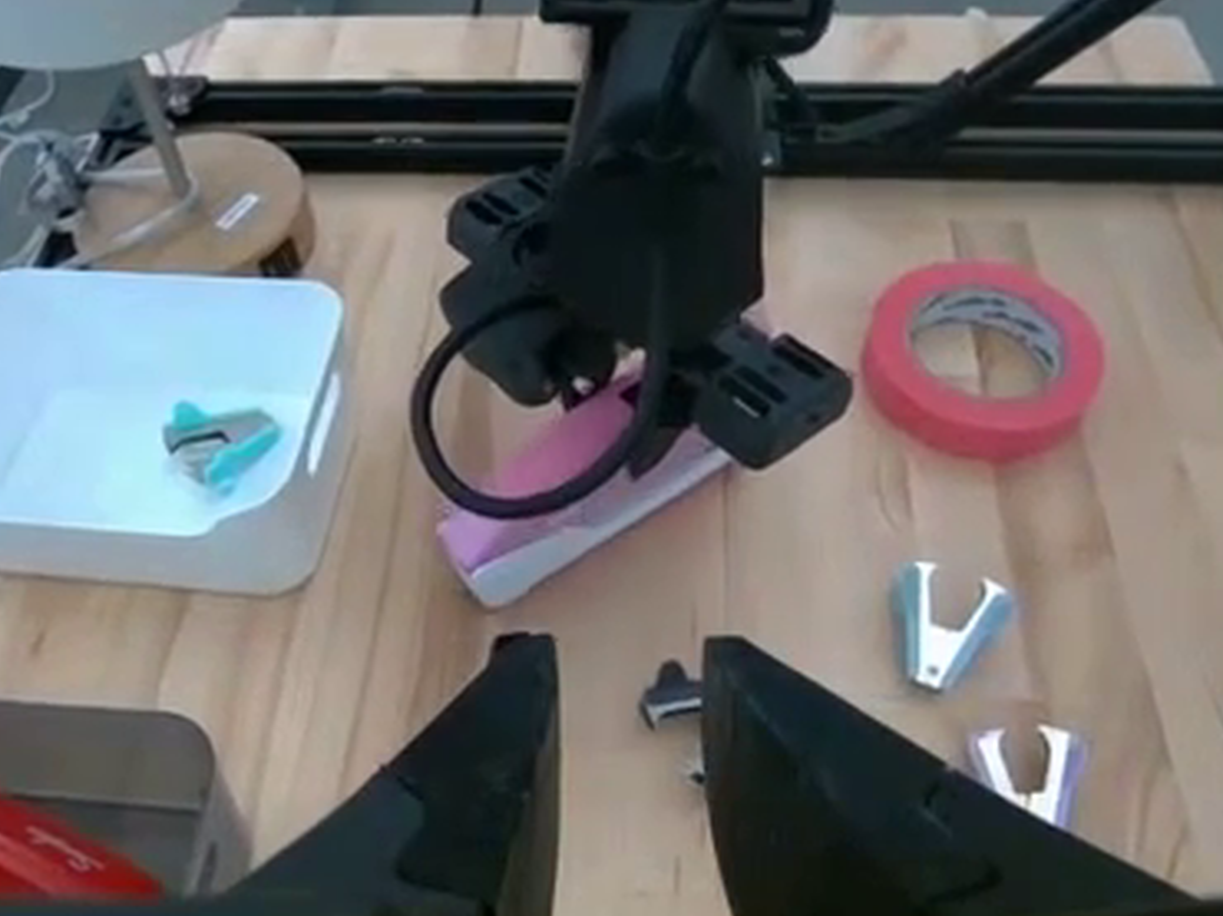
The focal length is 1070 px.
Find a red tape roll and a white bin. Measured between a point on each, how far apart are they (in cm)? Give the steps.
Red tape roll: pixel (966, 292), depth: about 58.2 cm
White bin: pixel (18, 448), depth: about 55.7 cm
Gap across the image: about 51.3 cm
Depth gap = 58.2 - 55.7 = 2.5 cm
Total distance = sqrt(gap across the image^2 + depth gap^2) = sqrt(51.3^2 + 2.5^2) = 51.4 cm
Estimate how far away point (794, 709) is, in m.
0.087
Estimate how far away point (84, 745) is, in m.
0.410
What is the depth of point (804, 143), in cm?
66.2
